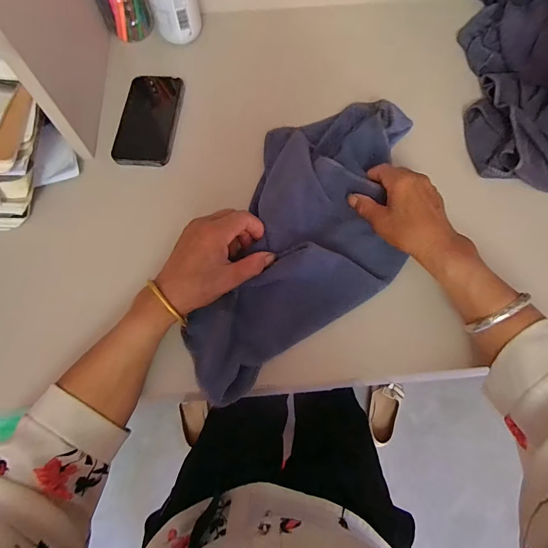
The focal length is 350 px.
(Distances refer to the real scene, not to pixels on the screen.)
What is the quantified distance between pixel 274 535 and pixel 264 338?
0.173 metres

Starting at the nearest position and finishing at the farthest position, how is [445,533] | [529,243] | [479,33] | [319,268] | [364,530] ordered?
1. [319,268]
2. [364,530]
3. [479,33]
4. [529,243]
5. [445,533]

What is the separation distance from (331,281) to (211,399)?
0.168 m

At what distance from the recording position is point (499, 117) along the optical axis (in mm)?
456

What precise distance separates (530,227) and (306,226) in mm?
645

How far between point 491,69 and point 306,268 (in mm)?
412

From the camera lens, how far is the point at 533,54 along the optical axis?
455mm

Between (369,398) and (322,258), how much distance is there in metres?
0.794

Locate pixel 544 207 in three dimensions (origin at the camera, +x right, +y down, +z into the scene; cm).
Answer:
(56.7, -13.9, 72.9)

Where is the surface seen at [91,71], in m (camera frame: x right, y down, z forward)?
(-0.285, -0.317, 0.544)

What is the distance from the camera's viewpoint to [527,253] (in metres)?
0.770

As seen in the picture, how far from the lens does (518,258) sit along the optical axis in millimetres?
785

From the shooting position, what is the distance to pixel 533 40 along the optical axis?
1.519 ft

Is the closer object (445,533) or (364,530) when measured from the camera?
(364,530)

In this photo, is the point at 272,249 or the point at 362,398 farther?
the point at 362,398

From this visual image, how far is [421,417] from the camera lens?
40.06 inches

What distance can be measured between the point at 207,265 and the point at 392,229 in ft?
0.618

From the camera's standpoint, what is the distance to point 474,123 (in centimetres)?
47.1

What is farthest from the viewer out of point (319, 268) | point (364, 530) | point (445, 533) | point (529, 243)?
point (445, 533)

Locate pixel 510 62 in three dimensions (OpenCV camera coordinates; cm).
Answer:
(32.3, -28.9, 47.5)

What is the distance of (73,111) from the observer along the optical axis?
0.525 m

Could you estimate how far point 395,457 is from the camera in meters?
0.991
